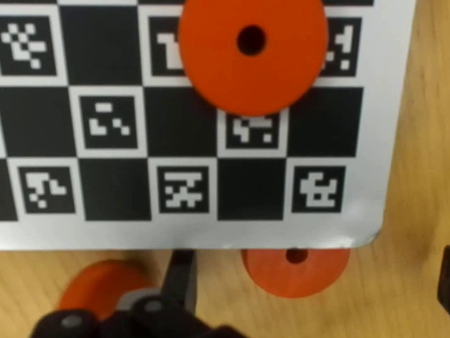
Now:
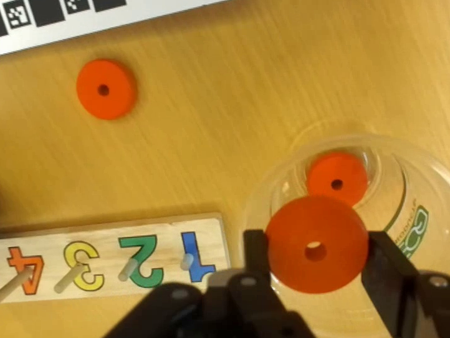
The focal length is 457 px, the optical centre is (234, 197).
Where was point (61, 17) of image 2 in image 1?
[12, 216]
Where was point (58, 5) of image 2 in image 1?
[9, 194]
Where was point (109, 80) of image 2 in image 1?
hidden
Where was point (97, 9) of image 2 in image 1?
[92, 215]
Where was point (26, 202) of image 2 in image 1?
out of view
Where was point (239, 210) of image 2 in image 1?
out of view
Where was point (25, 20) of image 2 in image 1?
out of view
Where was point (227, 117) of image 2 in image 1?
out of view
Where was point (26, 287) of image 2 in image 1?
out of view
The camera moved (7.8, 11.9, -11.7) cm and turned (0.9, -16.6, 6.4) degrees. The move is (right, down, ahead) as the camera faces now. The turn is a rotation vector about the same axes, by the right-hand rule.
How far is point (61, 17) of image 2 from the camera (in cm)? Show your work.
In image 1: (12, 216)
Lens distortion: small
With the camera's turn undone = (12, 216) rotated by (-0.9, 16.6, -6.4) degrees = (162, 237)
Disparity in y = 237 - 17 = 220 px
Pixels from centre = 237 - 197 = 40 px
Depth = (focal length * move down - pixels from centre * move ahead) / disparity = (457 * 11.9 - 40 * (-11.7)) / 220 = (5438.3 - (-468)) / 220 = 5906.3 / 220 = 26.8 cm
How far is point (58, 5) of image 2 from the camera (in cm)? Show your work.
In image 1: (9, 194)
Lens distortion: small
With the camera's turn undone = (9, 194) rotated by (-0.9, 16.6, -6.4) degrees = (158, 217)
Disparity in y = 217 - 5 = 212 px
Pixels from centre = 217 - 197 = 20 px
Depth = (focal length * move down - pixels from centre * move ahead) / disparity = (457 * 11.9 - 20 * (-11.7)) / 212 = (5438.3 - (-234)) / 212 = 5672.3 / 212 = 26.8 cm
